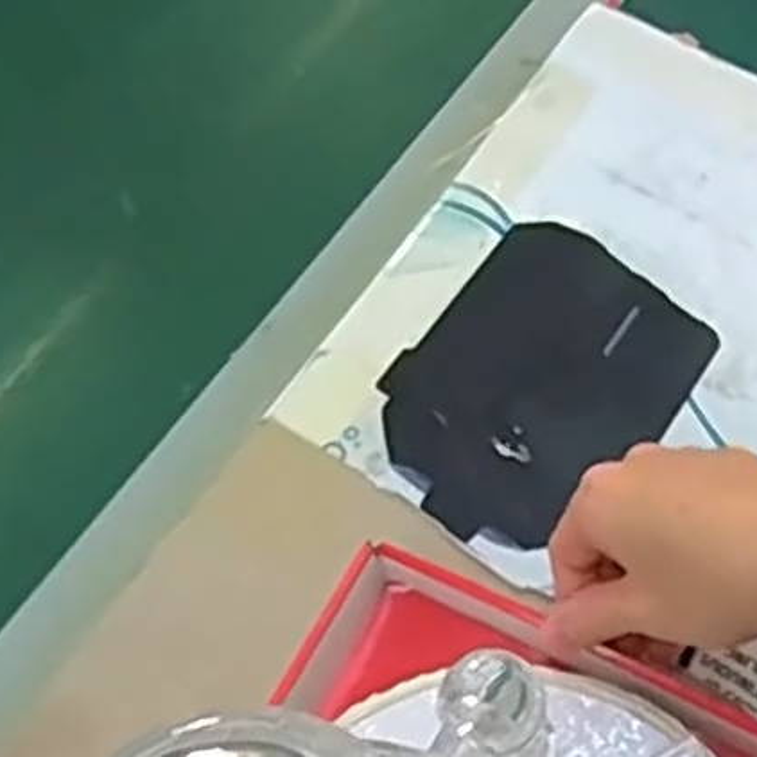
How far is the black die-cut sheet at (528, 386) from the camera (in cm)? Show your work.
Endpoints: (638, 274), (427, 513)
Actual size ≈ 14.5 cm
Size in the image = √((638 − 427)² + (513 − 274)²) = 319 px
Focal length ≈ 1240 px
Distance = focal length × actual size ÷ size in the image = 1240 × 14.5 ÷ 319 = 56.4 cm
